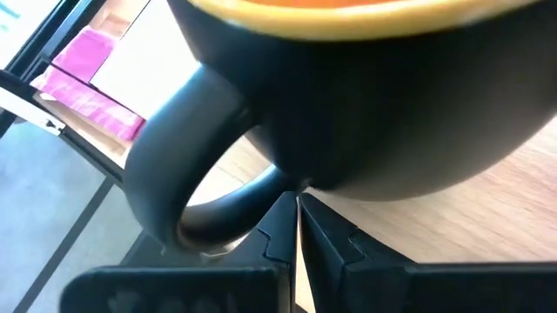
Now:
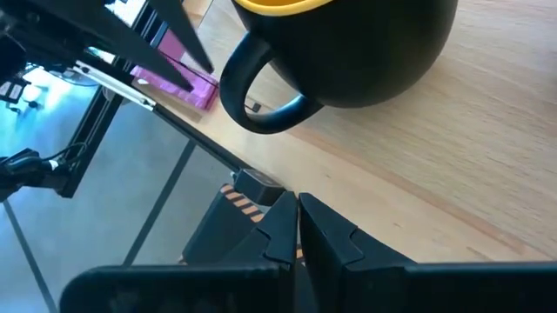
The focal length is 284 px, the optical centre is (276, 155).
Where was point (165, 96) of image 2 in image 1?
[79, 119]
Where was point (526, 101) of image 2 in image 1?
out of view
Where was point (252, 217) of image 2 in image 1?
hidden
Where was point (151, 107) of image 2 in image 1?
[58, 130]
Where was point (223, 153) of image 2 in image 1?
hidden
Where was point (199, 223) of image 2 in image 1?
[122, 259]
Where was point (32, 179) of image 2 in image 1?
out of view
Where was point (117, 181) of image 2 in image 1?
[17, 206]
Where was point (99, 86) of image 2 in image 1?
out of view
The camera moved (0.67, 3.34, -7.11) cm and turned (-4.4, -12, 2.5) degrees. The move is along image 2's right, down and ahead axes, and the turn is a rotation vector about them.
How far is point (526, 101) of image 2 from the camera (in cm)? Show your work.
Same point in image 1: out of view, so can't triangulate
Estimated depth ~ 14.9 cm
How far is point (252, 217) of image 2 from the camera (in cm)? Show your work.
Same point in image 1: hidden, so can't triangulate
Estimated depth ~ 130.9 cm
